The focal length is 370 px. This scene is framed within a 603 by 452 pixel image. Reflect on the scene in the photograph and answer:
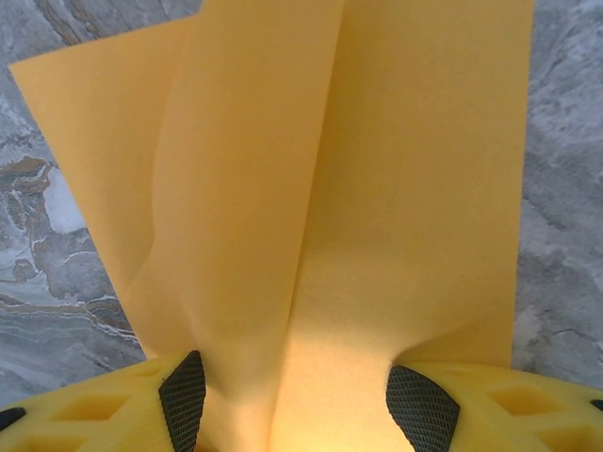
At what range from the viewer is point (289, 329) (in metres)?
0.088

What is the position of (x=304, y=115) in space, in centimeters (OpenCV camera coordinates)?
(0.0, -2.0, 6.6)

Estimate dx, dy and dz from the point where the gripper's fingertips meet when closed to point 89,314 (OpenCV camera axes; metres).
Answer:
(-0.063, -0.010, 0.012)

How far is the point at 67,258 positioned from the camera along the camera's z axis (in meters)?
0.098

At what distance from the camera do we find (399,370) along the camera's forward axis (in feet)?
0.275

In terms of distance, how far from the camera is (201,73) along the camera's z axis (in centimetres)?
6.7

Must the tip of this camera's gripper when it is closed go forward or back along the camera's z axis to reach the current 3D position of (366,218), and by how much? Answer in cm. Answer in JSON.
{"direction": "back", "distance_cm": 2.1}

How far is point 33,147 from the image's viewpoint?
84 millimetres

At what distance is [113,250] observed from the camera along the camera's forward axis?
9.2 centimetres

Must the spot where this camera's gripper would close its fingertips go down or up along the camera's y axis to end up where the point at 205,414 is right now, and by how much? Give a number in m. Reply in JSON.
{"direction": "down", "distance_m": 0.019}

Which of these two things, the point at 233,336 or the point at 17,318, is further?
the point at 17,318

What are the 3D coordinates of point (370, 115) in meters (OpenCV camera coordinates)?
(0.012, -0.019, 0.064)

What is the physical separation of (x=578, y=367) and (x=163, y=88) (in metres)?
0.101

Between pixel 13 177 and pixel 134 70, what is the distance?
0.047 m

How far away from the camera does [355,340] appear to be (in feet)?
0.281

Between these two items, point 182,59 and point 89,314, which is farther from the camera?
point 89,314

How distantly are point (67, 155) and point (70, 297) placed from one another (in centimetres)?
4.5

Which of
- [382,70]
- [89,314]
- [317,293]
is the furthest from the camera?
[89,314]

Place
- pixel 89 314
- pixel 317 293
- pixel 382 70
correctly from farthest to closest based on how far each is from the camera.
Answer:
pixel 89 314
pixel 317 293
pixel 382 70

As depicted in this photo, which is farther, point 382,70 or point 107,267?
point 107,267

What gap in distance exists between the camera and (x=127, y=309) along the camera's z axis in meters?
0.099

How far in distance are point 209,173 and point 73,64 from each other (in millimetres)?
34

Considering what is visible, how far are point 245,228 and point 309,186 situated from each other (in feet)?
0.056

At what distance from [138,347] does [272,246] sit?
59 millimetres

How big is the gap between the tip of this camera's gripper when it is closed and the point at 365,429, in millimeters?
25

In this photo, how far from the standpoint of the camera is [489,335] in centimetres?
7.7

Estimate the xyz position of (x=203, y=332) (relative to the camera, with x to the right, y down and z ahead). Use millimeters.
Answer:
(-25, 26, 91)
